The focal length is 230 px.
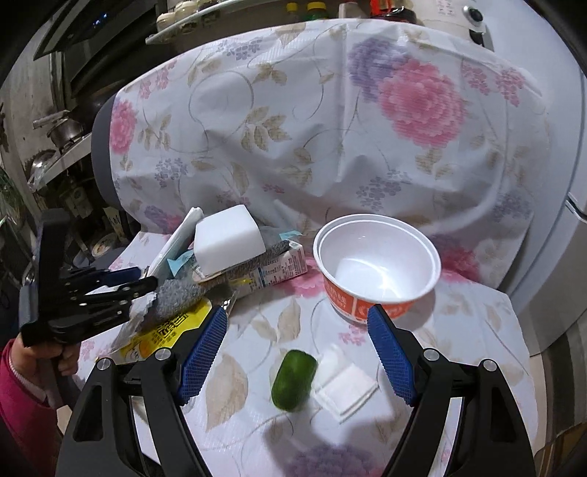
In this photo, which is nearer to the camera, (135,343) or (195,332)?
(195,332)

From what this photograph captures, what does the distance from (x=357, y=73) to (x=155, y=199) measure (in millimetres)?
371

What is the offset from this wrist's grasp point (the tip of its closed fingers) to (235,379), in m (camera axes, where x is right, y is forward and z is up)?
(-0.063, 0.069, -0.096)

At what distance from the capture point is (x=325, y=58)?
0.631ft

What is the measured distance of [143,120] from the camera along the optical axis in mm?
270

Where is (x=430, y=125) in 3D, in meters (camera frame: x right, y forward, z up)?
(0.156, 0.199, 0.145)

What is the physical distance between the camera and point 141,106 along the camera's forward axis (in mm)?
263

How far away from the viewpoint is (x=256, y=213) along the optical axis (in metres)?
0.327

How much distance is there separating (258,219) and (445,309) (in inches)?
11.61

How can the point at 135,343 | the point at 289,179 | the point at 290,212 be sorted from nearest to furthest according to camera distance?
the point at 135,343
the point at 289,179
the point at 290,212

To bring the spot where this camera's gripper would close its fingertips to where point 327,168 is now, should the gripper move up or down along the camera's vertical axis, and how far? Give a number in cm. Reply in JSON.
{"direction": "up", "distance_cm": 13.5}

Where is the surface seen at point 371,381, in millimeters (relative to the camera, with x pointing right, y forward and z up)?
(76, 190, -132)

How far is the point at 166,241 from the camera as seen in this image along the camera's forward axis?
1.360ft

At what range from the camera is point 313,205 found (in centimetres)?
30.0

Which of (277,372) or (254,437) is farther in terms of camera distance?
(277,372)

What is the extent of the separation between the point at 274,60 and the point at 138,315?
13.68 inches

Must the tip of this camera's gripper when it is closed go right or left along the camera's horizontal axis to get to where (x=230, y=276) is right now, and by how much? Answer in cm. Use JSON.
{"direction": "left", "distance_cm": 7.1}

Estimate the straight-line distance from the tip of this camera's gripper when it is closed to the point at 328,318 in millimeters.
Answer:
141

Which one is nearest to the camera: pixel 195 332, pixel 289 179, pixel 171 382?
pixel 171 382

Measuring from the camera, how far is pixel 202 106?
23.7 centimetres

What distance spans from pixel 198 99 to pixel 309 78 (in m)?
0.149

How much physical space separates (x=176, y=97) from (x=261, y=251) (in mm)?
264

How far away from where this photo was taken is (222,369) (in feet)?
0.676

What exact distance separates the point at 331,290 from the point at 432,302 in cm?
14.9

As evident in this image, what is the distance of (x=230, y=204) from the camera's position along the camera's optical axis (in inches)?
12.54

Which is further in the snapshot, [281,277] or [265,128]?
[281,277]

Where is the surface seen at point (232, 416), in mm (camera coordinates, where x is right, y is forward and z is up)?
(-61, 168, -159)
